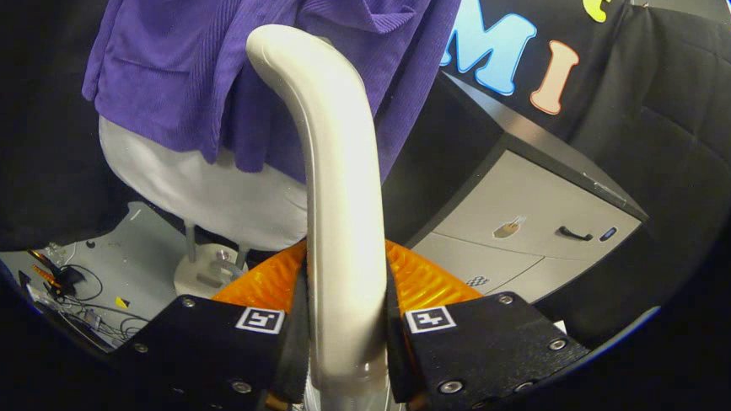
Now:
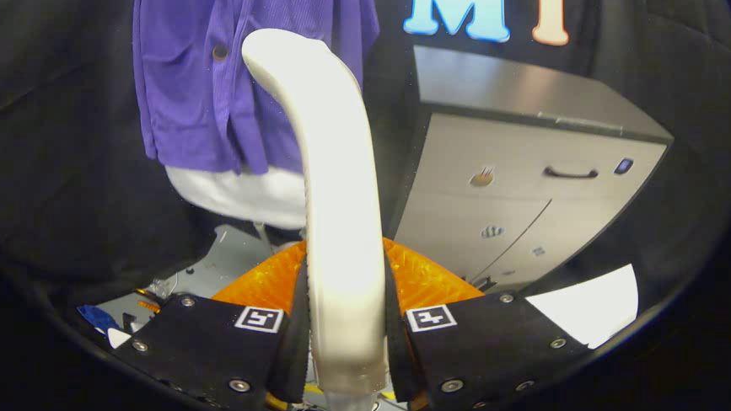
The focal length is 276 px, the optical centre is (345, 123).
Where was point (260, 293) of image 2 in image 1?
on the gripper
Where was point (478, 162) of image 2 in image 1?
[514, 212]
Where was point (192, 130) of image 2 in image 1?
[161, 75]
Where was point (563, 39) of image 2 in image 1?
[555, 109]
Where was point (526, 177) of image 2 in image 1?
[540, 231]
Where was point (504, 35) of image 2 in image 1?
[508, 89]
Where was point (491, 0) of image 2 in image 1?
[509, 51]
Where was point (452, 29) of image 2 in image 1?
[462, 67]
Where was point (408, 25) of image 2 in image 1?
hidden
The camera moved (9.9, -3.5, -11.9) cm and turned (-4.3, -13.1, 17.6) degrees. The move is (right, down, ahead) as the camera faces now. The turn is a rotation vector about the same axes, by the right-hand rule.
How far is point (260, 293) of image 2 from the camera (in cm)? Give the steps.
Same point in image 1: it moves with the camera, so can't triangulate
Depth ≈ 8.3 cm
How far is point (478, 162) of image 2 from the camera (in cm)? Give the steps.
Same point in image 1: (514, 212)
Lens distortion: too large to triangulate
Depth ≈ 34.1 cm
